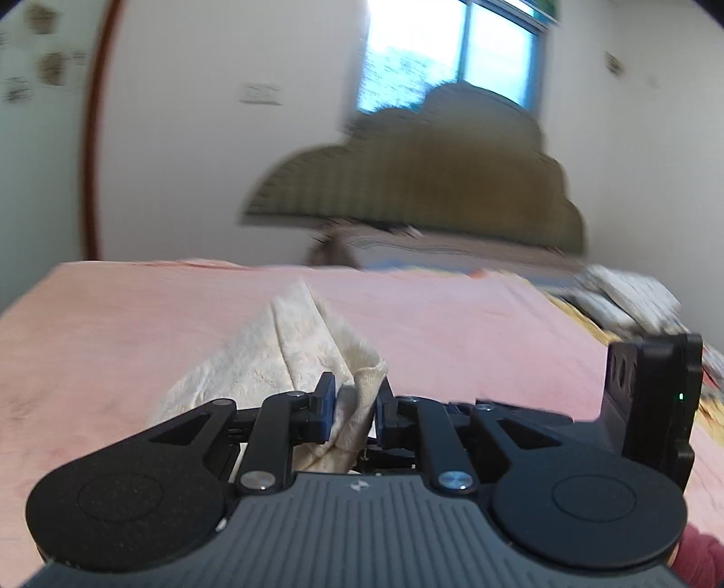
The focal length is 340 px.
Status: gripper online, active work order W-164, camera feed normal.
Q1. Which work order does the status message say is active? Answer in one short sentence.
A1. The active work order is W-164.

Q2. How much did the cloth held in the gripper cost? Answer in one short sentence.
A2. The photo doesn't show what the cloth cost, so I can't tell.

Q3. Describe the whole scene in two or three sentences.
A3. A black gripper in the foreground is pinching a cream-coloured cloth above a broad pink surface that looks like a bed. Behind it is a padded, olive-brown panel with a scalloped top, standing in front of a pale wall. A bright window is partly visible above the panel, and some folded white fabric lies at the right.

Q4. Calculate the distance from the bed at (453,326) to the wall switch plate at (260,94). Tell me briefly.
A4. ~1.27 m

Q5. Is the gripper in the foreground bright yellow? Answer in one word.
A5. No

